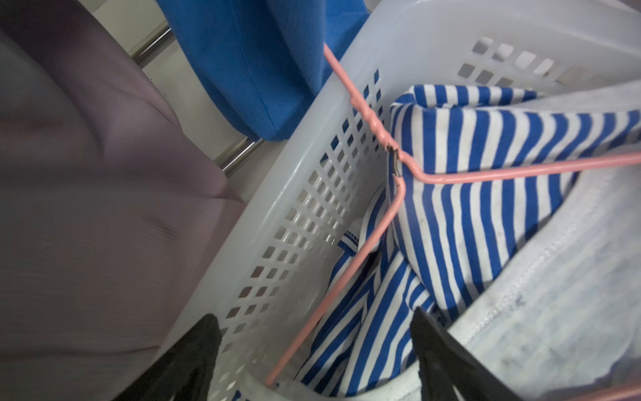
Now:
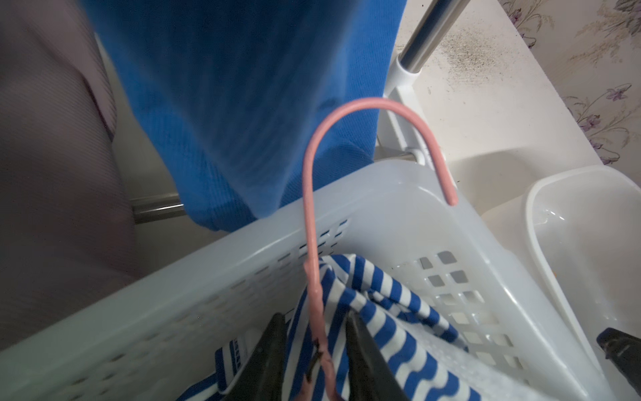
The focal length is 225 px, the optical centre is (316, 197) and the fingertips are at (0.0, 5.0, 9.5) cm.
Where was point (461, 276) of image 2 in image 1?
[502, 51]
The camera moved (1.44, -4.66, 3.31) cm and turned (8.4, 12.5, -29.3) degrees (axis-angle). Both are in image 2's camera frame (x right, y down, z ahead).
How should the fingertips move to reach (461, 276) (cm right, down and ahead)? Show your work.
Same point in image 1: (502, 51)
Lens distortion: small, but non-square pixels can throw off triangulation
Depth by eye ≈ 11.1 cm
Right of the camera ≈ 7.2 cm
Down from the camera ≈ 3.7 cm
Offset = (right, down, depth) − fingertips = (7.2, 3.7, 11.1) − (0.0, 5.0, 9.5) = (7.2, -1.3, 1.6) cm
Would closing now pinch that exact spot? no
